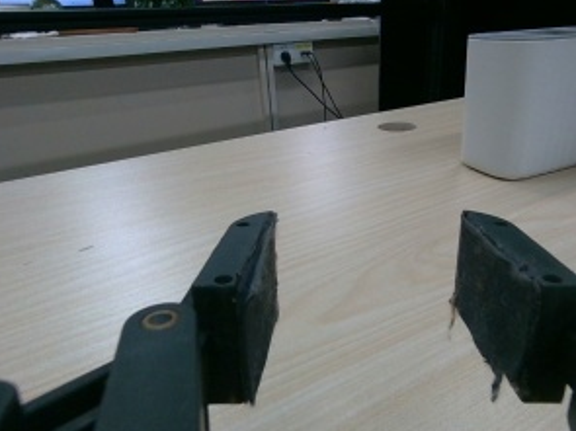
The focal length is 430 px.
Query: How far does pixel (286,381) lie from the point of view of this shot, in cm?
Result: It's roughly 17.2 centimeters from the lens.
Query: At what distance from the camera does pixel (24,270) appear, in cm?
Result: It's about 27.1 centimeters away.
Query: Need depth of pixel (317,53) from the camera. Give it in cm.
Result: It's about 168.7 centimeters away.
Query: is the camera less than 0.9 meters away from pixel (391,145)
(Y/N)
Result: Y
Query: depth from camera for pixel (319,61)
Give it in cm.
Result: Roughly 170.1 centimeters from the viewpoint.
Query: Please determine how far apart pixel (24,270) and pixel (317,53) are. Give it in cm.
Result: roughly 159.6 centimeters
